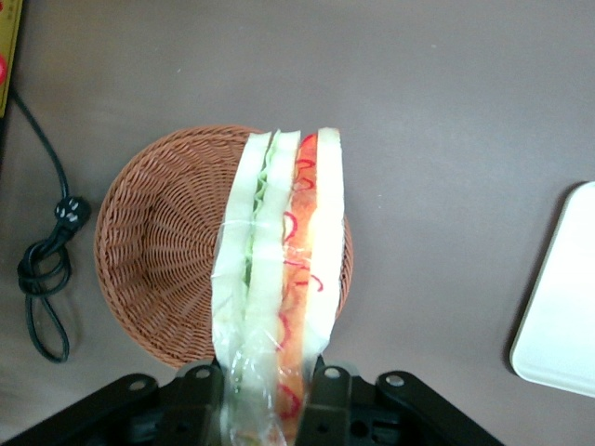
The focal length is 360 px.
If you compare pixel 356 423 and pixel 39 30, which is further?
pixel 39 30

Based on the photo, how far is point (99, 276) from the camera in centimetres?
41.1

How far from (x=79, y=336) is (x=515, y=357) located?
57.8 cm

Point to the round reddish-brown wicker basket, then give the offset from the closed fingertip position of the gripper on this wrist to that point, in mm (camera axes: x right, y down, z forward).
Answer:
(157, 252), offset (-164, -22, 282)

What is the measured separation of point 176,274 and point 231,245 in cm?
33.5

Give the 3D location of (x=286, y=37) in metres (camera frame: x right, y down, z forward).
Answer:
(-0.016, -0.223, 0.421)

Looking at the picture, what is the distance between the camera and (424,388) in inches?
4.17

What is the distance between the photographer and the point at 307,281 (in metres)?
0.14

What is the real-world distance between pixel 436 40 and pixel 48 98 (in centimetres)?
47.0

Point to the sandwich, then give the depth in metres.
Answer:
[277, 269], 0.135 metres

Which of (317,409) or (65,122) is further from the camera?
(65,122)

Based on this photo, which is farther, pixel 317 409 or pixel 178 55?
pixel 178 55

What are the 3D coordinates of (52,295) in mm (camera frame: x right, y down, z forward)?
(-318, 86, 460)

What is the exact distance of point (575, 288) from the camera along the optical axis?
0.45 metres

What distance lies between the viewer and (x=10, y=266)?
0.47 m

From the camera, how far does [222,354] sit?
0.12 m

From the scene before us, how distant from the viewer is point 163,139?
0.39m

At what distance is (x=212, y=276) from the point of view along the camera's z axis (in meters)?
0.14

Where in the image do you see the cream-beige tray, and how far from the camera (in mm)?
(557, 308), 457 mm

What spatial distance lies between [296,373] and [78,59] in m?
0.48
